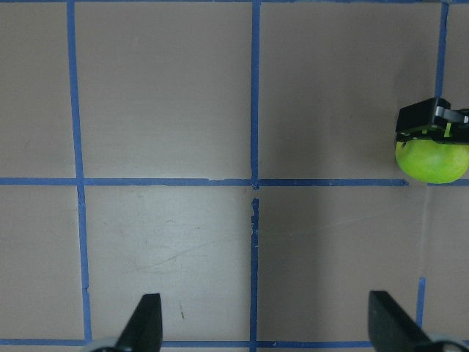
<question>Determine if the green apple is positioned left of the end effector.</question>
<answer>No</answer>
<question>camera to the green apple distance pls
Report lengths in inches. Tell me briefly.</question>
<answer>I'd say 15.7 inches.</answer>
<question>To center the gripper's aim on the green apple, which vertical direction in the camera picture? Tell me briefly.</question>
<answer>Up, as the camera sees it.</answer>
